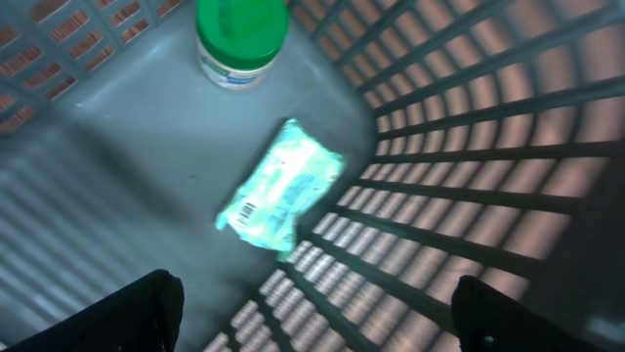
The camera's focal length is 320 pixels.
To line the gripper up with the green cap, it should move 0.051 m left and 0.070 m up.
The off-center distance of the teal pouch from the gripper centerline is 0.015 m left.
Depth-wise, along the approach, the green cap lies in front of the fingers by 0.178 m.
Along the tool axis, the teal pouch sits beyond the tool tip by 0.195 m.
